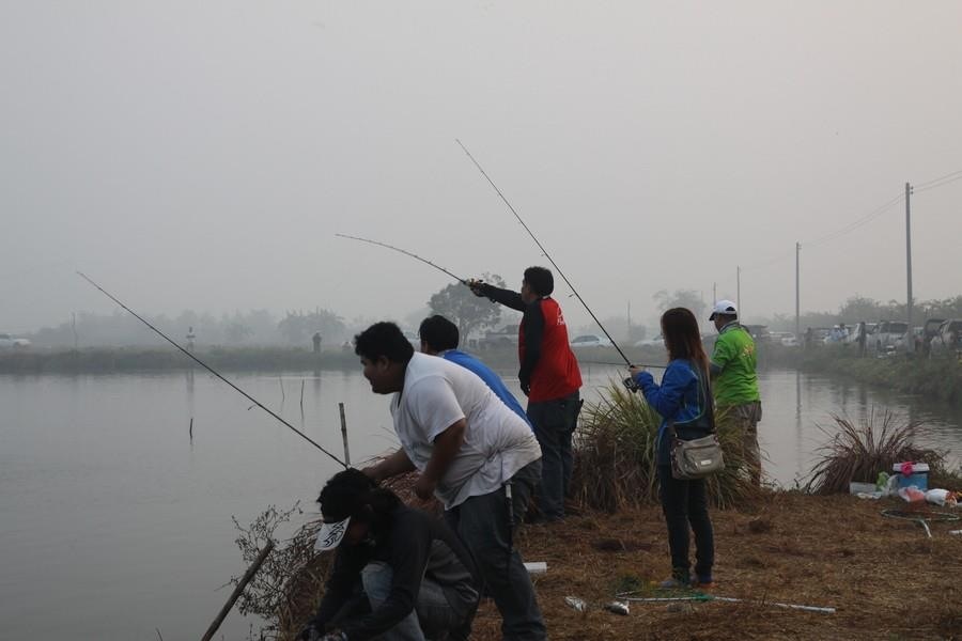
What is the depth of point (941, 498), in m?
8.367
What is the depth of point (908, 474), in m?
8.867
